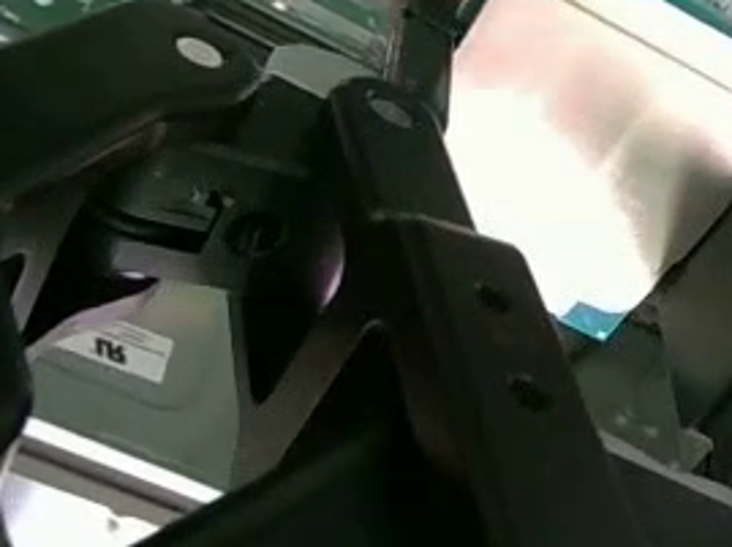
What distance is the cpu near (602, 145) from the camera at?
14.7 cm.
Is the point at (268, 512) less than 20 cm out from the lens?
Yes.
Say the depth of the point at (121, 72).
10.6 cm.
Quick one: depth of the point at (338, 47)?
33.7 cm.
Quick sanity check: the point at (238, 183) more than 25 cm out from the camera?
No.
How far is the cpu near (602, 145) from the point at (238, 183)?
5.8 cm.
